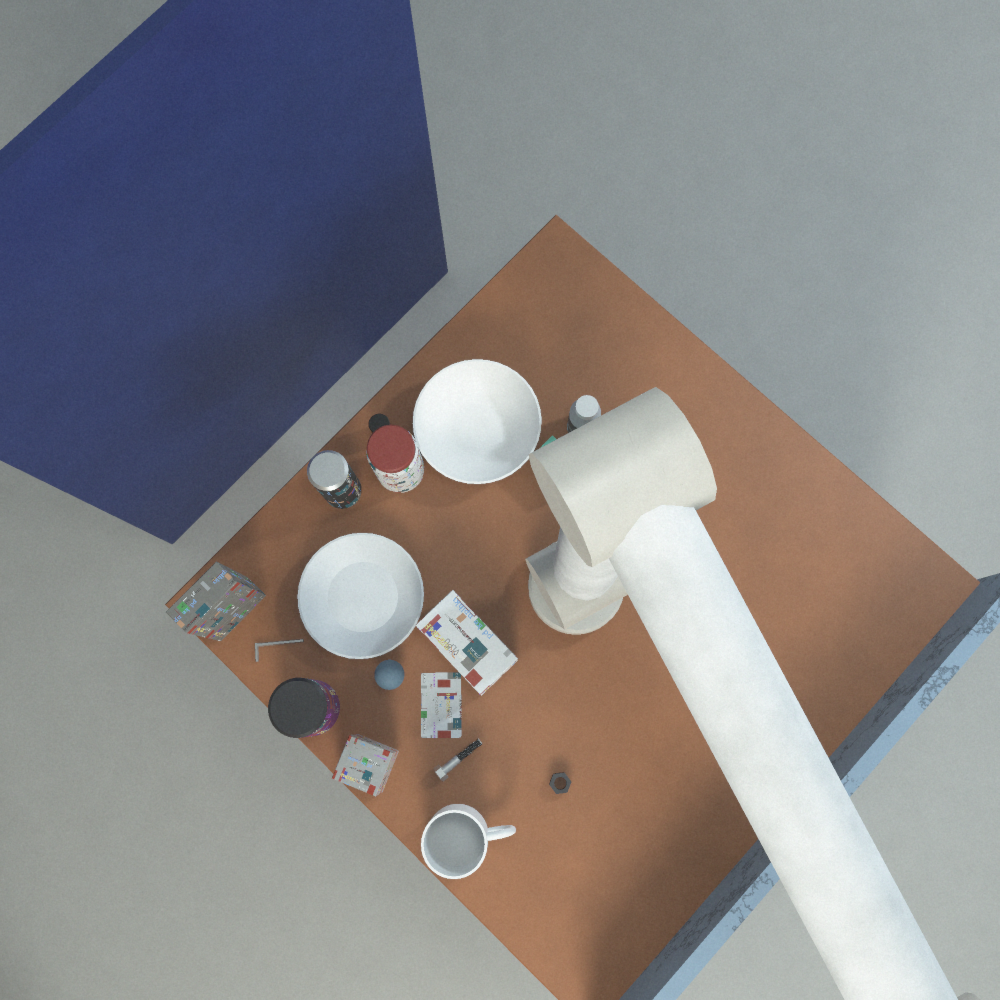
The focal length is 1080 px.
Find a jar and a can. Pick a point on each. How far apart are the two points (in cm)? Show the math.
Jar: at (395, 458), depth ≈ 137.3 cm
Can: at (334, 479), depth ≈ 136.6 cm
Difference in the image plane ≈ 8.1 cm
Depth difference = 137.3 - 136.6 = 0.7 cm
Straight-line distance = √(difference in the image plane² + depth difference²) = √(8.1² + 0.7²) = 8.1 cm
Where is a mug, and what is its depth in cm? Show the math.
Location: (458, 840)
Edge pixels: (437, 812), (483, 859)
Size in pixels = √((483 - 437)² + (859 - 812)²) = 66 px
True size ≈ 8.5 cm
Depth = focal length · true size / size in pixels = 1080 · 8.5 / 66 = 139.1 cm
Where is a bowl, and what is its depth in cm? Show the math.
Location: (477, 421)
Edge pixels: (449, 366), (504, 476)
Size in pixels = √((504 - 449)² + (476 - 366)²) = 123 px
True size ≈ 17.3 cm
Depth = focal length · true size / size in pixels = 1080 · 17.3 / 123 = 151.9 cm
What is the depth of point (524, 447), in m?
1.48
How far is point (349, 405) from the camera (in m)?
2.24
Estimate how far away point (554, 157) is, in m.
2.34
